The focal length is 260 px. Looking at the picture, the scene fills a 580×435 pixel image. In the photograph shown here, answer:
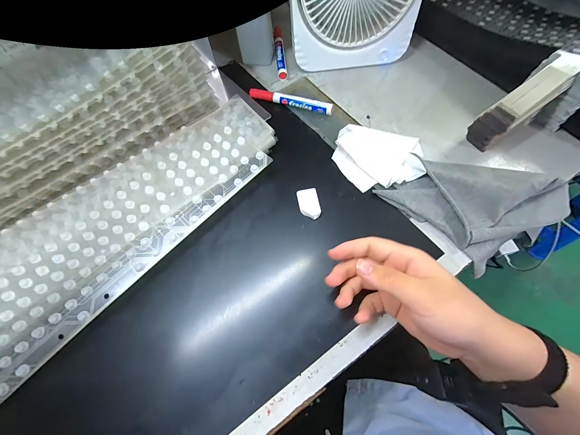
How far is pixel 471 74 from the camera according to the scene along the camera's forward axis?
0.436 meters

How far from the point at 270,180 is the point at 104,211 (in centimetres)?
21.5

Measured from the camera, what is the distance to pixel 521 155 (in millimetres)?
360

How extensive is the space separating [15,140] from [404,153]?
0.458 meters

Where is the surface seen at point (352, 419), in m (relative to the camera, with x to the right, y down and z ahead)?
(0.092, 0.298, 0.378)

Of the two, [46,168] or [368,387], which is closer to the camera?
[46,168]

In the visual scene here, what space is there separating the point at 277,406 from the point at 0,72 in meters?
0.498

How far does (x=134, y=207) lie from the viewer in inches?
12.67

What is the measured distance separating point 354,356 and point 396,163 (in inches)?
9.55

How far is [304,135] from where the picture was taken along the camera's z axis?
0.394m

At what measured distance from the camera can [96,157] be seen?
13.34 inches

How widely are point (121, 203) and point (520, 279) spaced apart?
60.48 inches

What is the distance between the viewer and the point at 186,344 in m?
0.285

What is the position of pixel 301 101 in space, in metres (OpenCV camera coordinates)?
(0.018, -0.185, 0.409)

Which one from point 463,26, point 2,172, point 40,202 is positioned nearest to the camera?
point 2,172

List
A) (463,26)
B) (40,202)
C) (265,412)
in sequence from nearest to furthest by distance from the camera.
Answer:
(265,412)
(40,202)
(463,26)

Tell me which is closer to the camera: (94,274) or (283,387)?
(283,387)

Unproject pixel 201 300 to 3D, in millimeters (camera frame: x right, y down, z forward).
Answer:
(-102, 96, 295)

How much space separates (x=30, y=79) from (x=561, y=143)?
2.288ft

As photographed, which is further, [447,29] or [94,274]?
[447,29]

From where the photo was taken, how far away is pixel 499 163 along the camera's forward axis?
0.353 meters

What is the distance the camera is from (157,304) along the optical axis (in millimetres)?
298

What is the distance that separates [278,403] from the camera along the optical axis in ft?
0.807
